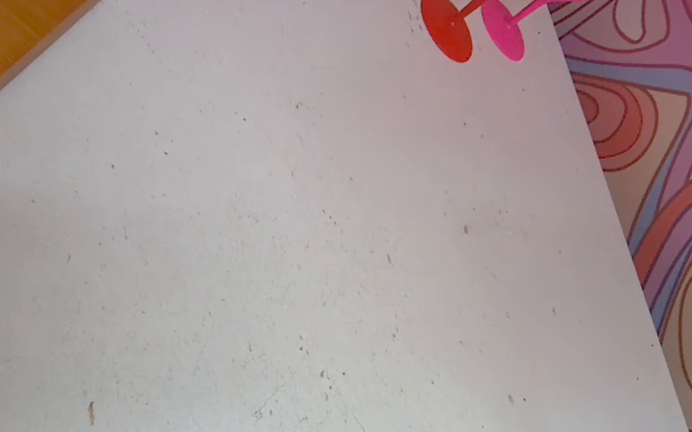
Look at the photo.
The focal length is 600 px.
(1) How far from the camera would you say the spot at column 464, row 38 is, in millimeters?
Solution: 656 millimeters
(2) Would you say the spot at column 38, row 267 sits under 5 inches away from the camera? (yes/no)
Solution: No
